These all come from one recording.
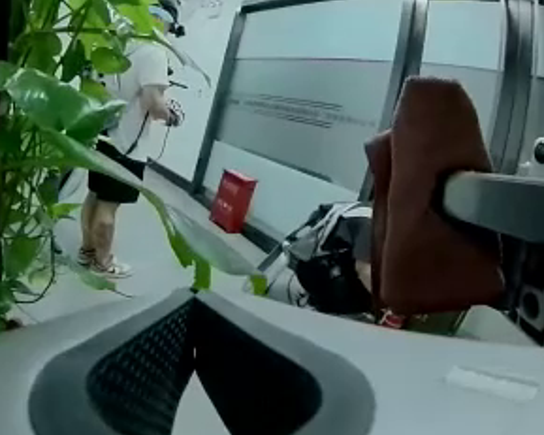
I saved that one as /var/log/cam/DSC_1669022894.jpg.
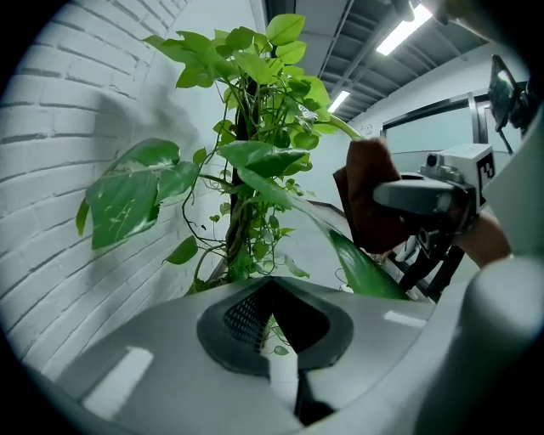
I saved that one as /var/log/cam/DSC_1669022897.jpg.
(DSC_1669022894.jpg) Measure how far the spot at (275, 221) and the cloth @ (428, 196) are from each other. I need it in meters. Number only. 2.68
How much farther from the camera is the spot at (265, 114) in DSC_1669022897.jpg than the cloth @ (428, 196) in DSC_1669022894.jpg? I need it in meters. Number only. 0.27
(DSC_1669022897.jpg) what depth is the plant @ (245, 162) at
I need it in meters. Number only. 0.15
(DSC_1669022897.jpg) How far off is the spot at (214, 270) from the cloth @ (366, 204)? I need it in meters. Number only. 1.16
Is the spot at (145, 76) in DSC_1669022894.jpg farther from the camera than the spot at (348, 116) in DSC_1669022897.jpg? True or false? false
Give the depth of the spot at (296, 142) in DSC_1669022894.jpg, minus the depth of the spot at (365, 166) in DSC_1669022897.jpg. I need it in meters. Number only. 2.56
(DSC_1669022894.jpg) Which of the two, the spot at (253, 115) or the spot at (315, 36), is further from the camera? spot at (253, 115)
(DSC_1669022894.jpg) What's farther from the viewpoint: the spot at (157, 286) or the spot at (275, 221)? spot at (275, 221)
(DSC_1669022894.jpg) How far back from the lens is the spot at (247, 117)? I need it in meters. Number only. 3.02
